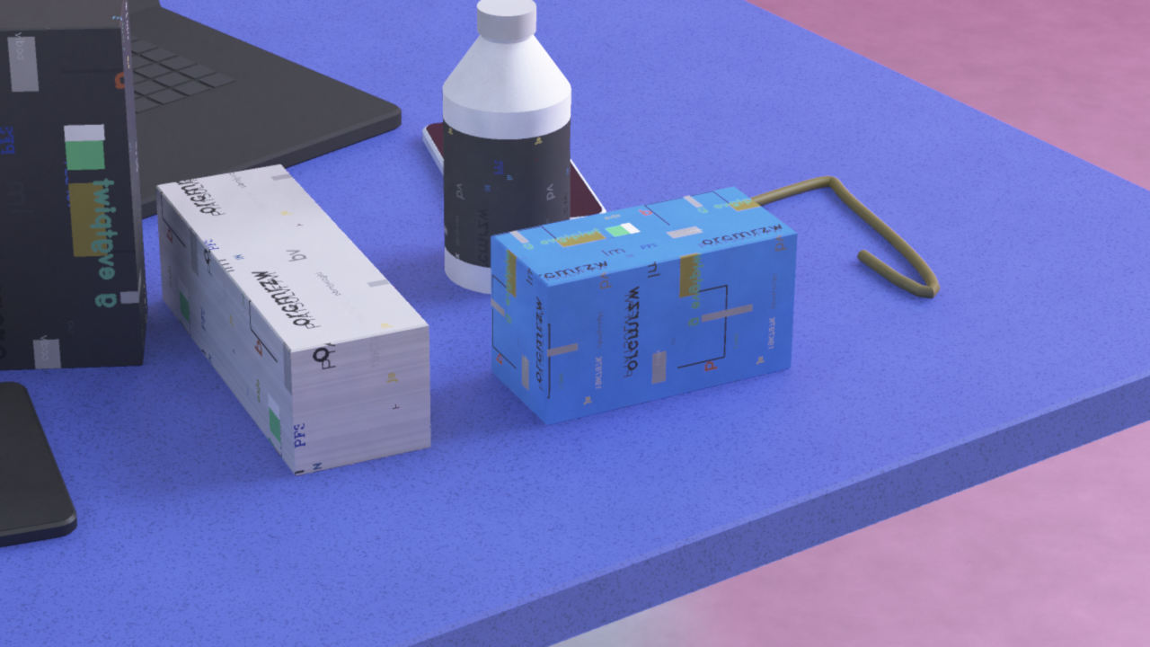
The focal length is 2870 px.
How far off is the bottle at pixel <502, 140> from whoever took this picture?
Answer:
about 1.45m
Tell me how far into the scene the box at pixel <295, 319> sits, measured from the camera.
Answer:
about 1.32m
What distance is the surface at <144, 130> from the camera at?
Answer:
about 1.65m
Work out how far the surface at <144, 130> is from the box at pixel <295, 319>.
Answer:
about 0.37m
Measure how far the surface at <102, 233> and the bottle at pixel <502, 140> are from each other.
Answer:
about 0.21m
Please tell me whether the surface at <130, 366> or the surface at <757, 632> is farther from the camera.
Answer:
the surface at <757, 632>
